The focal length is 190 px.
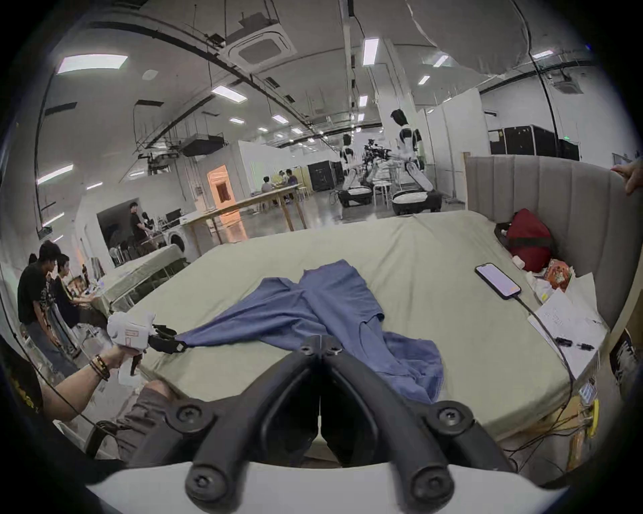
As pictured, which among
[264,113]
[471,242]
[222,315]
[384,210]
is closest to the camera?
[222,315]

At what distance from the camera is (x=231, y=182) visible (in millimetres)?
6748

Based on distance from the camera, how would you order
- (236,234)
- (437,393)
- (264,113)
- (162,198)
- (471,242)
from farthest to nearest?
(264,113) → (162,198) → (236,234) → (471,242) → (437,393)

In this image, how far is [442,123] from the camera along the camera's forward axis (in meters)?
2.31

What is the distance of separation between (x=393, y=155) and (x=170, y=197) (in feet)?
26.41

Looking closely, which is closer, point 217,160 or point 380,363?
point 380,363

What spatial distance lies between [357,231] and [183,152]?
24.642ft

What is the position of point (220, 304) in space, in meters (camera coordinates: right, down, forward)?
(-0.365, 0.172, 0.614)

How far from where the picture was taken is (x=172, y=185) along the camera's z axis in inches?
233.10

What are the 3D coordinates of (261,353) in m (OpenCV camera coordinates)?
(-0.138, 0.221, 0.385)

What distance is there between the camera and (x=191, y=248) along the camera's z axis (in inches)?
97.18

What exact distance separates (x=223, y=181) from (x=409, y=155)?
7.27 metres

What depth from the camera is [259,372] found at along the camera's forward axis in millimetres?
336

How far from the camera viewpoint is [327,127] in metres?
7.52

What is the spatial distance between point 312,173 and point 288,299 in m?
8.04

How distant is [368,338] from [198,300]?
2.276 feet

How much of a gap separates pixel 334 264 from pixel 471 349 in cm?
51.4

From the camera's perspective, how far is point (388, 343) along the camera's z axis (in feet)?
1.14

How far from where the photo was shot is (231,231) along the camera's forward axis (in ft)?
16.77

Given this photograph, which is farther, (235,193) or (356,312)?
(235,193)

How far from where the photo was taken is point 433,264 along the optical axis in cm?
55.4

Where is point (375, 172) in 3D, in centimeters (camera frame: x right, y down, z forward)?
(141.4, -223.0, 458.4)

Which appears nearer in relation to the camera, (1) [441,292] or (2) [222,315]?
(1) [441,292]
